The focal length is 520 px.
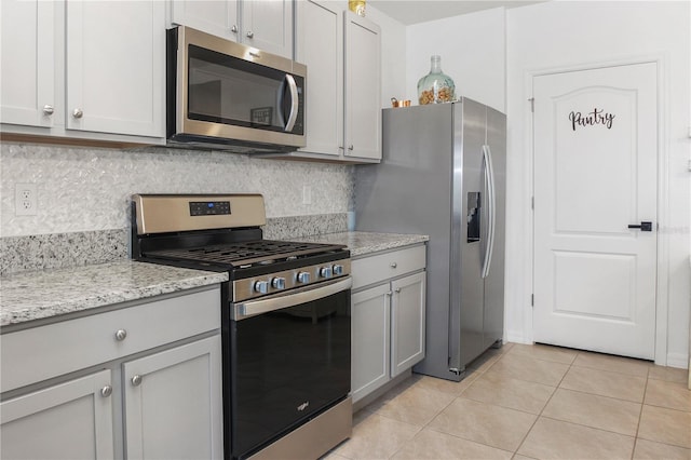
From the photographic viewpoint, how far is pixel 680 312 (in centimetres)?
346

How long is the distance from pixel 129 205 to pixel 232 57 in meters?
0.75

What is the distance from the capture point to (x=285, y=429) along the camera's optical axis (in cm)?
204

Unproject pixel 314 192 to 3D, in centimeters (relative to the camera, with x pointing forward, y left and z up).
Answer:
(333, 20, 24)

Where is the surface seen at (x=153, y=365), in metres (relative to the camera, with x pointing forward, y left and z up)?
(1.56, 0.57, -0.40)

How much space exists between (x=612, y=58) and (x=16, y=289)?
373 centimetres

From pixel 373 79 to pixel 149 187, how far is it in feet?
5.28

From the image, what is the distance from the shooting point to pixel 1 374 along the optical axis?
1.21 metres

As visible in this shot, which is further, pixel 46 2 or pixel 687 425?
pixel 687 425

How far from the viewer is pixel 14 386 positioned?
124 centimetres

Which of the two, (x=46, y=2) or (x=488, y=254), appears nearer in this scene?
(x=46, y=2)

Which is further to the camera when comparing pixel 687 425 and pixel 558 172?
pixel 558 172

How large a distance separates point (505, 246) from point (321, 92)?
200 cm

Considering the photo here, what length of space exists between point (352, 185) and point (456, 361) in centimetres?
136

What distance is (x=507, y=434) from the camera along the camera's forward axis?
2510 millimetres

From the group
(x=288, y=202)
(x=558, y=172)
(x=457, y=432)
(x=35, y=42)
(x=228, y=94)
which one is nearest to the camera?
(x=35, y=42)

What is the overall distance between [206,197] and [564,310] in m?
2.78

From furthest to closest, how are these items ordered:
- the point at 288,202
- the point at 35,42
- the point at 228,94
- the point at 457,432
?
the point at 288,202 > the point at 457,432 > the point at 228,94 > the point at 35,42

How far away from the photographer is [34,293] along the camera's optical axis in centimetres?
143

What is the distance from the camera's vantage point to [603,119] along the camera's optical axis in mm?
3654

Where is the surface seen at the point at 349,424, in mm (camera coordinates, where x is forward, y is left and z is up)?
(2447, -18, -912)

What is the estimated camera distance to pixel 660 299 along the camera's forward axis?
351 cm

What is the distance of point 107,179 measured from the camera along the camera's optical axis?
6.89ft
